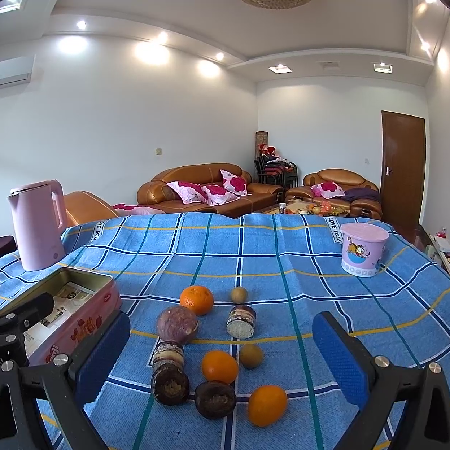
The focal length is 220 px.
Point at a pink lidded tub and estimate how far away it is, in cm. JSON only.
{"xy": [363, 249], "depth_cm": 34.0}
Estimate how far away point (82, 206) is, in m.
1.154
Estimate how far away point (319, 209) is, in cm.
183.9
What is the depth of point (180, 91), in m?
2.597
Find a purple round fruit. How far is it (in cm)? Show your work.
Location: (177, 323)
Endpoints: (158, 318), (196, 332)
Size in pixels = √((196 - 158)² + (332 - 318)²) = 40 px
True size ≈ 4.5 cm
Depth = focal length × true size / size in pixels = 220 × 4.5 / 40 = 24.8 cm
